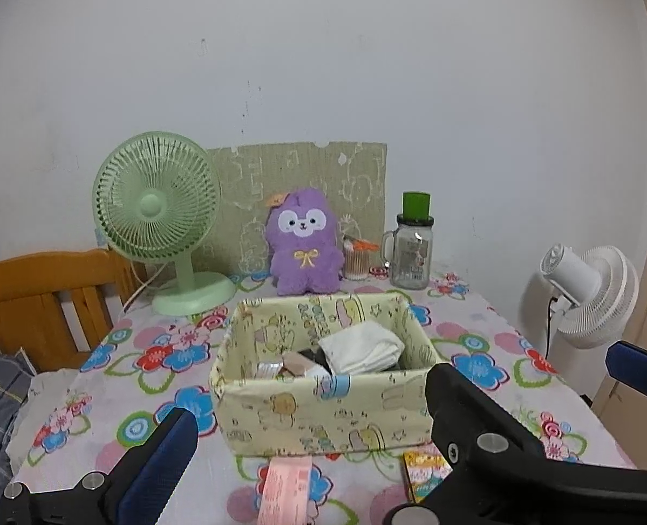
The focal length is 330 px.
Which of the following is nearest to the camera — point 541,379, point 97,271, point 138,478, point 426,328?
point 138,478

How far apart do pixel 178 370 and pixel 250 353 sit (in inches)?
5.02

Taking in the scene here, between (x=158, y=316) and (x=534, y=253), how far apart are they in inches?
37.39

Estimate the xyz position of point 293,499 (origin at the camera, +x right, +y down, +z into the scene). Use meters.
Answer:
(-0.027, 0.194, 0.224)

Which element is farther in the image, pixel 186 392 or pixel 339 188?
pixel 339 188

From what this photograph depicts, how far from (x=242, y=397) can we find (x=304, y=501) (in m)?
0.103

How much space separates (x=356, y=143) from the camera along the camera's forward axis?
27.08 inches

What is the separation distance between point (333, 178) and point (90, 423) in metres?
0.634

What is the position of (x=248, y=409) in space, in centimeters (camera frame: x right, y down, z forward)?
(-6.2, 11.8, 24.7)

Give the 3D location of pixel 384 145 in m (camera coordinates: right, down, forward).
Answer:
(0.130, -0.260, 0.694)

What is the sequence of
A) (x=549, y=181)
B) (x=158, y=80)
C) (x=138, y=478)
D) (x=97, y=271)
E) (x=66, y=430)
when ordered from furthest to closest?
1. (x=549, y=181)
2. (x=97, y=271)
3. (x=158, y=80)
4. (x=66, y=430)
5. (x=138, y=478)

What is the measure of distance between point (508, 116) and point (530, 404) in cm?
68.7

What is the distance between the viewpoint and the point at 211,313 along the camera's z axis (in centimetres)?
57.1

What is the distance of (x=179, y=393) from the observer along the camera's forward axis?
0.367 metres

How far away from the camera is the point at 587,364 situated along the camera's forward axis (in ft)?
3.298

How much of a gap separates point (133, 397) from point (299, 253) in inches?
14.98

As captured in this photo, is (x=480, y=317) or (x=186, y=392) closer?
(x=186, y=392)

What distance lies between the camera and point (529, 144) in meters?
0.709

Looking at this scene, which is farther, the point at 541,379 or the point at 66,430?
the point at 541,379

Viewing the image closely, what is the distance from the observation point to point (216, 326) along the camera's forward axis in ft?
1.724

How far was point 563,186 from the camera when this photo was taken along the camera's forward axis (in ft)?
2.465

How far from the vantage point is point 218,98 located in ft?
2.045

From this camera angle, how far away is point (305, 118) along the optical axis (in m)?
0.659
